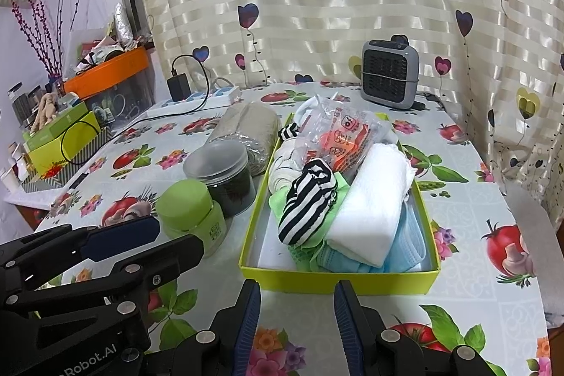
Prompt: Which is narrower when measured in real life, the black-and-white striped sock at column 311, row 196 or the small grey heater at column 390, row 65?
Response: black-and-white striped sock

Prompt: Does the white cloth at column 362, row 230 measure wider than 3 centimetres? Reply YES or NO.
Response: YES

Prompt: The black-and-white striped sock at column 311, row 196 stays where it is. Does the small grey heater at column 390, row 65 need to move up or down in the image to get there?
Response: down

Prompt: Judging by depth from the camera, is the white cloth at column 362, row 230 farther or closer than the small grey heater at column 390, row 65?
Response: closer

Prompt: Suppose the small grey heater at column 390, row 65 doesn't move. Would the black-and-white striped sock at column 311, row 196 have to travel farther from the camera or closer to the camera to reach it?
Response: farther

